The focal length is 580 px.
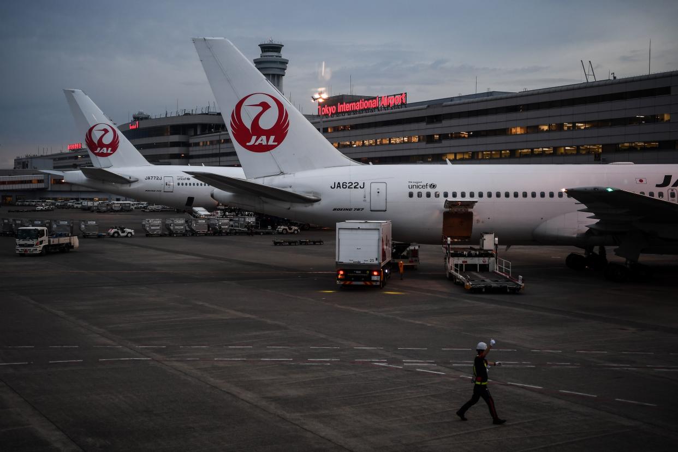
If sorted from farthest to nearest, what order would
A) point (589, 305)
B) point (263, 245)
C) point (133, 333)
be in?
point (263, 245) → point (589, 305) → point (133, 333)

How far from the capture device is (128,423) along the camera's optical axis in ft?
34.8

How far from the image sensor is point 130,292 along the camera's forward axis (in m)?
25.4

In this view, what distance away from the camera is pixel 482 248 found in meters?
30.7

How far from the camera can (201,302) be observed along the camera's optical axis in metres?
23.1

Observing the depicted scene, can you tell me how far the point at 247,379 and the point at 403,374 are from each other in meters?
3.65

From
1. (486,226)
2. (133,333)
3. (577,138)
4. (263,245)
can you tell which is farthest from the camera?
(577,138)

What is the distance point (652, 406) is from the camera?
11.7 meters

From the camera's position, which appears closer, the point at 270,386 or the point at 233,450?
the point at 233,450

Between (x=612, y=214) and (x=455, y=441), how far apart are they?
21231 millimetres

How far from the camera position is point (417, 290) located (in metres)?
26.5

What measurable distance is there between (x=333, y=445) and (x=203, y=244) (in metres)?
41.7

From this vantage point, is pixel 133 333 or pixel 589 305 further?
pixel 589 305

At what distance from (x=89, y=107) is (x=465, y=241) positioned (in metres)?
47.8

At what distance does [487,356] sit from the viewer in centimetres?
1547

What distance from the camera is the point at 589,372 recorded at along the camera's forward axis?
14.1m

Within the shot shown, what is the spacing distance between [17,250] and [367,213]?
25.1 meters

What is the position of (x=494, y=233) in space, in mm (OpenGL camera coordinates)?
(8497, -403, -31844)

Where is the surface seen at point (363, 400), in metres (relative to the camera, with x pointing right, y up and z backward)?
(0.51, -3.58, -11.95)

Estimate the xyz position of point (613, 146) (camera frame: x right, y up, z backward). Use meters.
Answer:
(29.91, 8.66, -63.47)

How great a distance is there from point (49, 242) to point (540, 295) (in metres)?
33.5

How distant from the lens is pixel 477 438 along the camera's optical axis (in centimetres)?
1012

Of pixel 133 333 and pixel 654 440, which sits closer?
pixel 654 440
